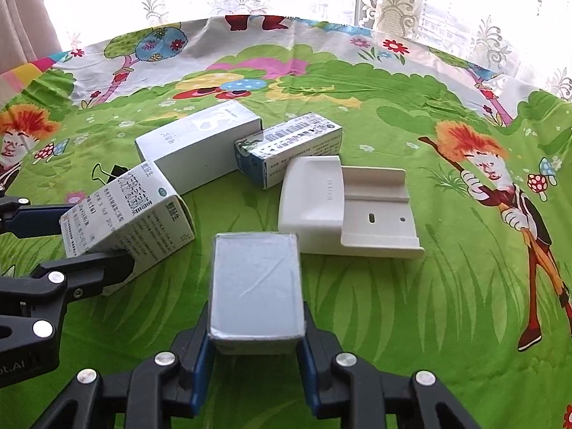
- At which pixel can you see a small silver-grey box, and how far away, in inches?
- [255, 288], 4 inches
